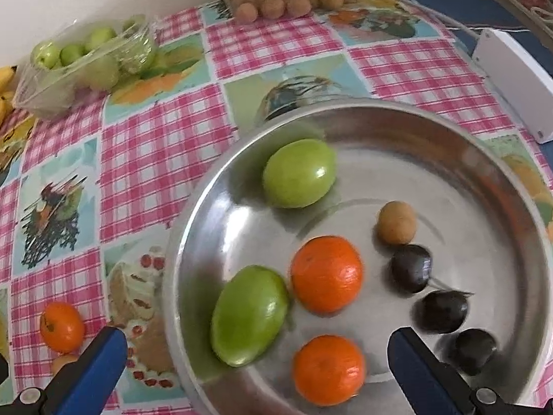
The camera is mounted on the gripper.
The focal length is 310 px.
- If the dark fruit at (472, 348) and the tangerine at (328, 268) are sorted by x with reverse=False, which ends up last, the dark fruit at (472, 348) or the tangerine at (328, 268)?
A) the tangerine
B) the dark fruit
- B
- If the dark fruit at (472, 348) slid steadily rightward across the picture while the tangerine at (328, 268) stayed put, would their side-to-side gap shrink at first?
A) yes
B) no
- B
